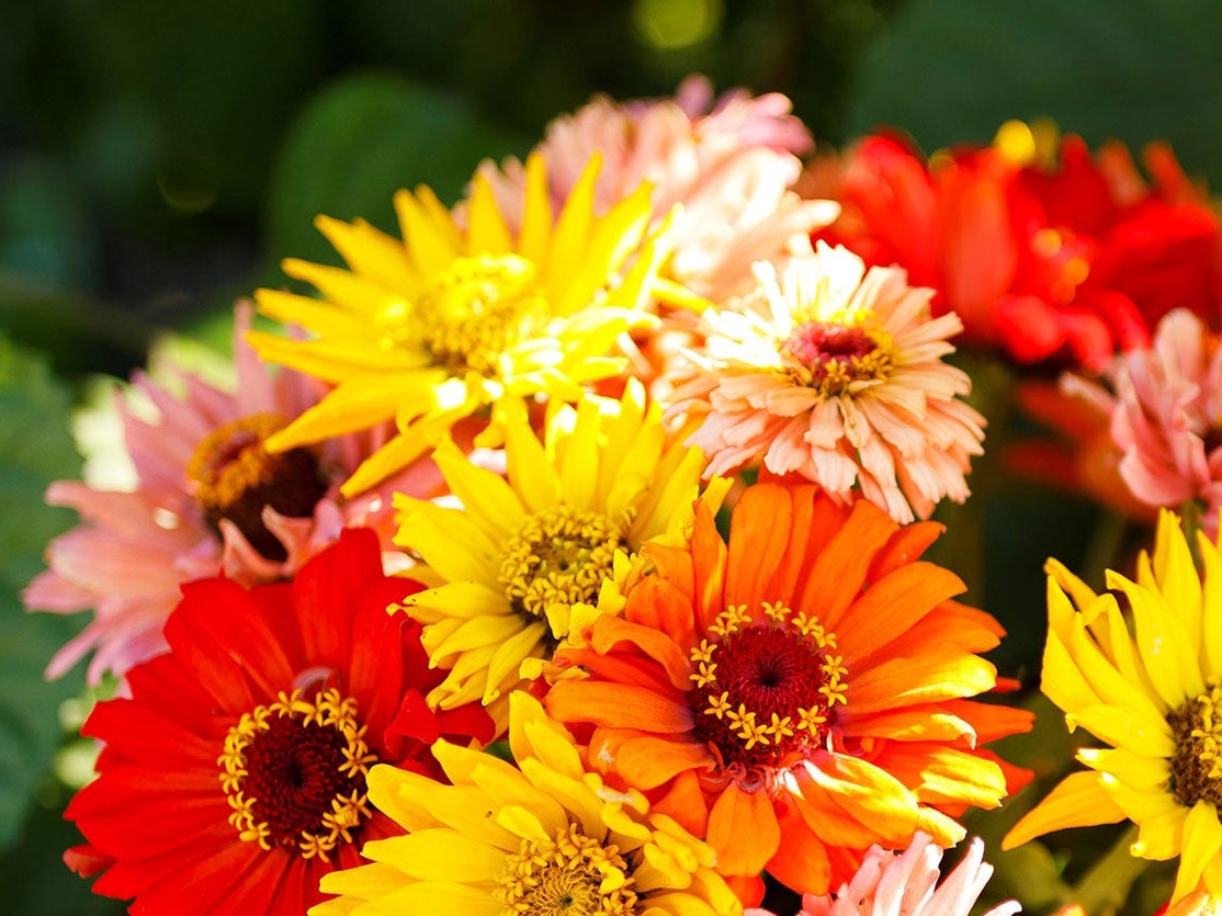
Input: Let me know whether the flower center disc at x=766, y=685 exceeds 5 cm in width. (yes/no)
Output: no
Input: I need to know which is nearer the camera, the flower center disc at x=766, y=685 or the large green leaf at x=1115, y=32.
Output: flower center disc
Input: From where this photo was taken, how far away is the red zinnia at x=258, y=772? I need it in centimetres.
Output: 45.3
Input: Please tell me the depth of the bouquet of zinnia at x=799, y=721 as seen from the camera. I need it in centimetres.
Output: 44.4
